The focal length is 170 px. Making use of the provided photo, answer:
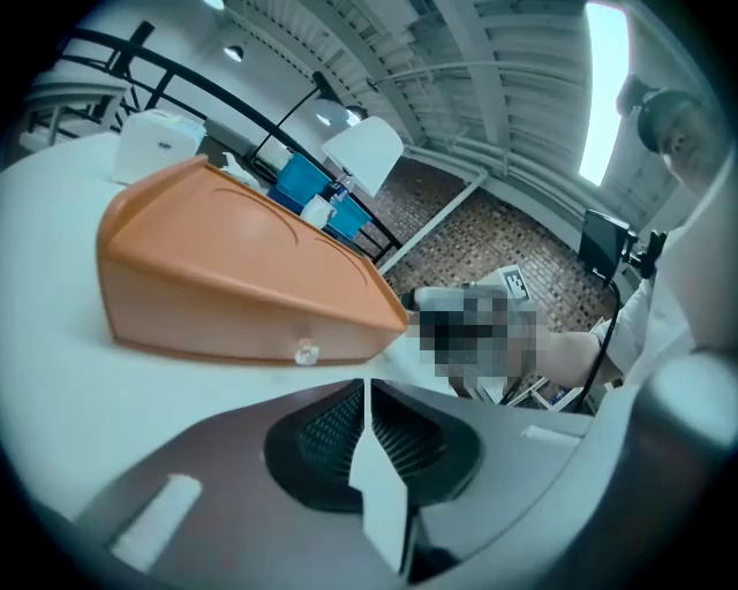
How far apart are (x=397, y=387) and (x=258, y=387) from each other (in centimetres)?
8.9

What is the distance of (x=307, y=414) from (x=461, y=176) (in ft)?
10.59

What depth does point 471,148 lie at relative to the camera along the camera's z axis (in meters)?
2.00

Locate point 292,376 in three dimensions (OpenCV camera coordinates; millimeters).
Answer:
(-60, 64, 122)

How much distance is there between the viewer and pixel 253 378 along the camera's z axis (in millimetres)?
96

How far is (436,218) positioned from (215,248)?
259.1cm

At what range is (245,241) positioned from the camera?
0.09 metres

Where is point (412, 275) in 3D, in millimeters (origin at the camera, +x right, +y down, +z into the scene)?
(550, -233, 2187)

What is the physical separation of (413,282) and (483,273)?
83.7cm

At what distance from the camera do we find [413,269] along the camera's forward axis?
86.93 inches

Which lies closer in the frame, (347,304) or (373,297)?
(347,304)

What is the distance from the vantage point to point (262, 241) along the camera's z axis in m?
0.10

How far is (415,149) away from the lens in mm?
2883

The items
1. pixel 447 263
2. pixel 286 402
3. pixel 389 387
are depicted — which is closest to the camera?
pixel 286 402

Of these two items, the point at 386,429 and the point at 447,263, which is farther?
the point at 447,263

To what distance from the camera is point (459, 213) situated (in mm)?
2082

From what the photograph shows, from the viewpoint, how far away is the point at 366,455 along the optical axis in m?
0.11
